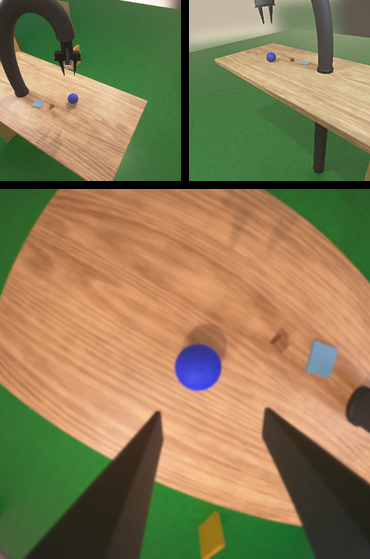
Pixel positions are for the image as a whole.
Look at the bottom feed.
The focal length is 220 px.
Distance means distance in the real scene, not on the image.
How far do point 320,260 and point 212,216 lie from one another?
204 mm

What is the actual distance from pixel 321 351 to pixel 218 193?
12.86 inches

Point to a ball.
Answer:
(198, 367)

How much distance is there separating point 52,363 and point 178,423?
0.25m

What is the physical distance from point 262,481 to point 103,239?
1.778 ft

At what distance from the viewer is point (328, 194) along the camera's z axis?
93.5cm

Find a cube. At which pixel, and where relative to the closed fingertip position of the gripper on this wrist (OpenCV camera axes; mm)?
(280, 343), offset (132, -72, 210)

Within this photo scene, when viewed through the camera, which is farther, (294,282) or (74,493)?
(74,493)

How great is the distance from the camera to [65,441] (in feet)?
4.37

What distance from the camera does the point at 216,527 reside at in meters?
1.33

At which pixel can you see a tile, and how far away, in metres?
(321, 359), 0.334 metres

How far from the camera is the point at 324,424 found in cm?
37.1

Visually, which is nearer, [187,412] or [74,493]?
[187,412]

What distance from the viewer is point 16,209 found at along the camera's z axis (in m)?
0.94

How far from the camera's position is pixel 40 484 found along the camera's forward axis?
143.9 centimetres

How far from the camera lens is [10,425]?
1312 millimetres

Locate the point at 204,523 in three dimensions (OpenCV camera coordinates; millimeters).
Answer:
(145, 1218, 1486)

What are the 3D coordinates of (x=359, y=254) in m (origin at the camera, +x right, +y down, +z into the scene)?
(1.233, -0.857, 1.038)

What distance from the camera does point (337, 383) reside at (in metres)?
0.35
